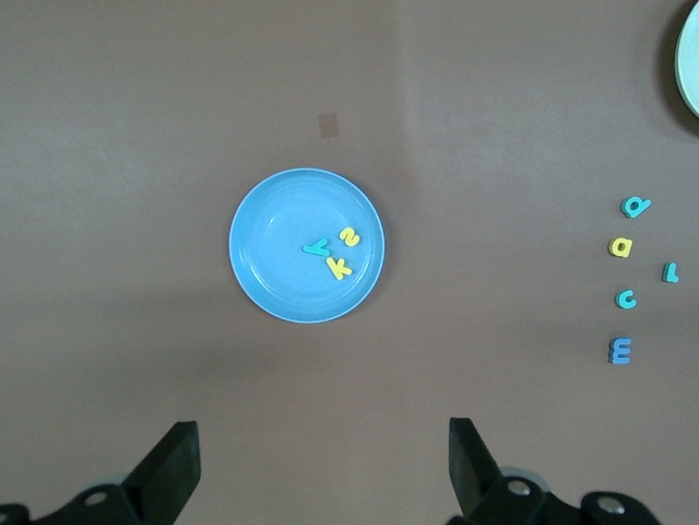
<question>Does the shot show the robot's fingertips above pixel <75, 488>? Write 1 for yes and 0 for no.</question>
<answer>1</answer>
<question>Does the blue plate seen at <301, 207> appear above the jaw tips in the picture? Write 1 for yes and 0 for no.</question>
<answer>1</answer>
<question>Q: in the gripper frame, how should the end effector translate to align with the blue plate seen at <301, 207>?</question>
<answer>5.7 centimetres to the left; 10.6 centimetres up</answer>
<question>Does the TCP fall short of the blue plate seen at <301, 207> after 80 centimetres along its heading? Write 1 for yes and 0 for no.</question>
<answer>0</answer>
